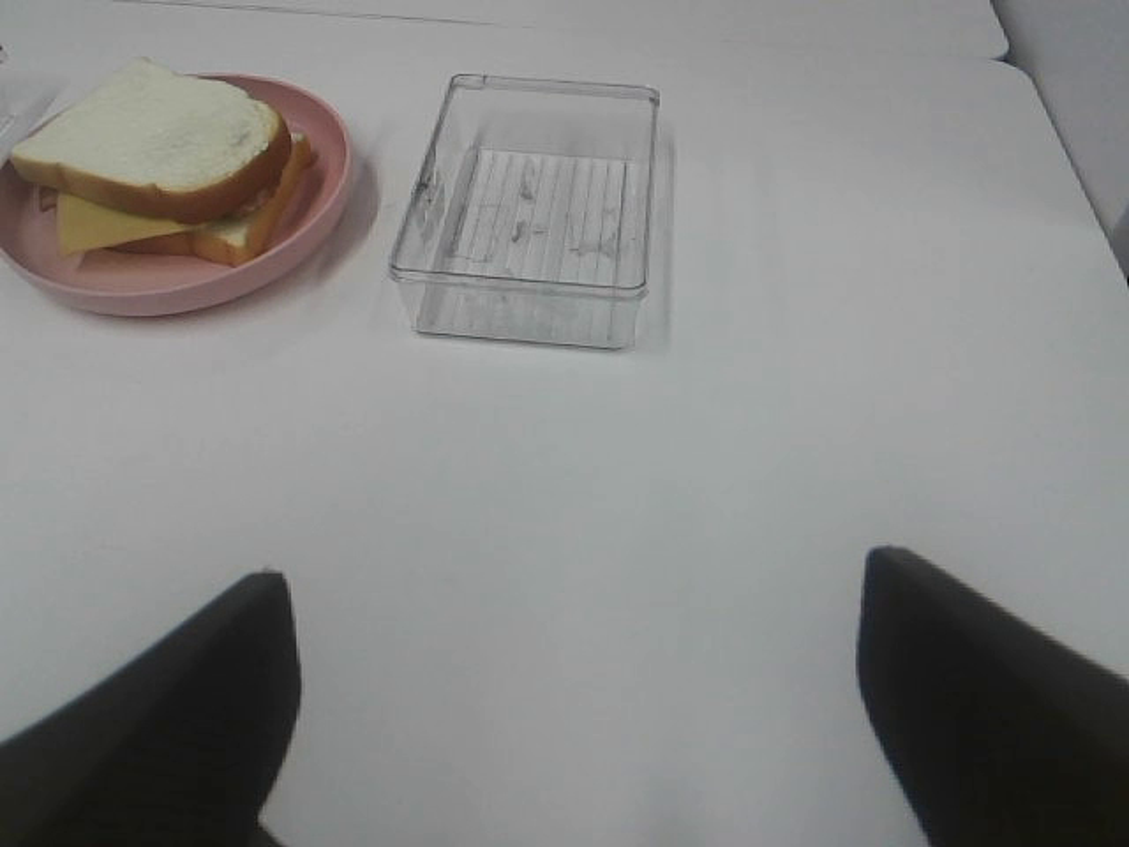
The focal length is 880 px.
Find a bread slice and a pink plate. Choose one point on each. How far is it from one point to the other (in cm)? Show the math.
Bread slice: at (163, 142), depth: about 49.7 cm
Pink plate: at (99, 281), depth: about 50.0 cm
Gap in the image plane: about 8.6 cm
Depth gap = 50.0 - 49.7 = 0.3 cm
Total distance = sqrt(gap in the image plane^2 + depth gap^2) = sqrt(8.6^2 + 0.3^2) = 8.6 cm
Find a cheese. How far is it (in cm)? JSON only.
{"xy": [89, 224], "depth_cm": 49.5}
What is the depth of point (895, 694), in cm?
11.0
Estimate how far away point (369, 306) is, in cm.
50.0
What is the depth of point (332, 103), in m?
0.623
